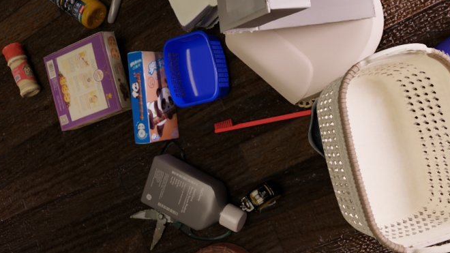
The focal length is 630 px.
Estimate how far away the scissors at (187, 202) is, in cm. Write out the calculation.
Edge pixels: (155, 156), (238, 231)
True size across the line of sight ~ 19.3 cm
Apparent size = sqrt((238 - 155)**2 + (231 - 156)**2) = 112 px
Depth = focal length * true size / apparent size = 630 * 19.3 / 112 = 108.6 cm
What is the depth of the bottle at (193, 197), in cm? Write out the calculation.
Edge pixels: (148, 174), (243, 224)
True size across the line of sight ~ 17.6 cm
Apparent size = sqrt((243 - 148)**2 + (224 - 174)**2) = 107 px
Depth = focal length * true size / apparent size = 630 * 17.6 / 107 = 103.6 cm
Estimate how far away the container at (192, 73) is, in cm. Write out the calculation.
Edge pixels: (189, 33), (205, 103)
True size across the line of sight ~ 11.8 cm
Apparent size = sqrt((205 - 189)**2 + (103 - 33)**2) = 72 px
Depth = focal length * true size / apparent size = 630 * 11.8 / 72 = 103.2 cm
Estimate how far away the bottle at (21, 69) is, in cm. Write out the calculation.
Edge pixels: (9, 43), (33, 96)
True size across the line of sight ~ 11.4 cm
Apparent size = sqrt((33 - 9)**2 + (96 - 43)**2) = 58 px
Depth = focal length * true size / apparent size = 630 * 11.4 / 58 = 123.8 cm
